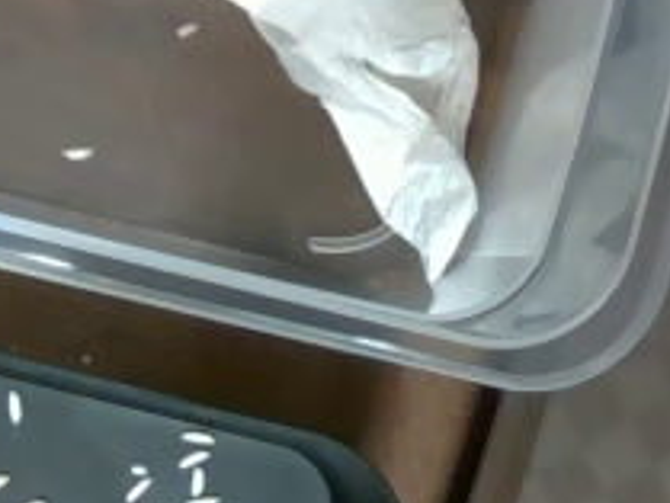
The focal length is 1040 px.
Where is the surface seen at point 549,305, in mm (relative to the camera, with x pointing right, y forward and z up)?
(32, 150, -8)

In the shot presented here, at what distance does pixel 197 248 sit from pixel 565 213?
0.090 meters

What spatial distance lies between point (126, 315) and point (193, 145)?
39 millimetres

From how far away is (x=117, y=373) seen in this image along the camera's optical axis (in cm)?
22.5

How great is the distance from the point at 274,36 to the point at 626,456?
0.399ft

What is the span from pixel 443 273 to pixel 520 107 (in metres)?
0.039

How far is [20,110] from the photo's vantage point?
8.81 inches

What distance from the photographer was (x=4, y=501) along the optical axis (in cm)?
21.8

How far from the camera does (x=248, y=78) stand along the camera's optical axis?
0.229m

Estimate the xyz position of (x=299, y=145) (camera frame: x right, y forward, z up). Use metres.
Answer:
(-0.007, 0.229, 0.022)

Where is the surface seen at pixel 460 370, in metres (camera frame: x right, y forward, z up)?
(0.017, 0.135, -0.016)

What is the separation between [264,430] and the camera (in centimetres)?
22.5

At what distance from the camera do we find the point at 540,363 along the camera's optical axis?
0.136 meters

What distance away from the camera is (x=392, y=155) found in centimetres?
21.3

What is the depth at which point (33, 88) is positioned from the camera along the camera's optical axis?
224 millimetres

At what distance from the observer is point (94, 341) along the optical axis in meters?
0.225

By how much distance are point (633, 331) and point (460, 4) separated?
0.314 feet

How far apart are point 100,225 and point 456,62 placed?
0.267ft
